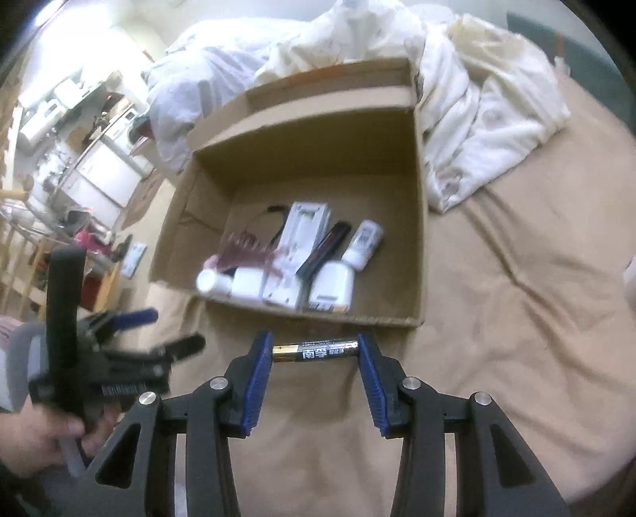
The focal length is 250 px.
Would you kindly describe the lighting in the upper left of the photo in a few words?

Very bright and washed out

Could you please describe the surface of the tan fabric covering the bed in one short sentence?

It is plain and wrinkled, with soft folds running across it.

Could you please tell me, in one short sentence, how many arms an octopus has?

An octopus has eight arms.

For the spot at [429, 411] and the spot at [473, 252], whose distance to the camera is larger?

The spot at [473, 252]

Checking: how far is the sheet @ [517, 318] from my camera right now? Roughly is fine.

Around 178 millimeters

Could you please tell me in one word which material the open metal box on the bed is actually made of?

Cardboard

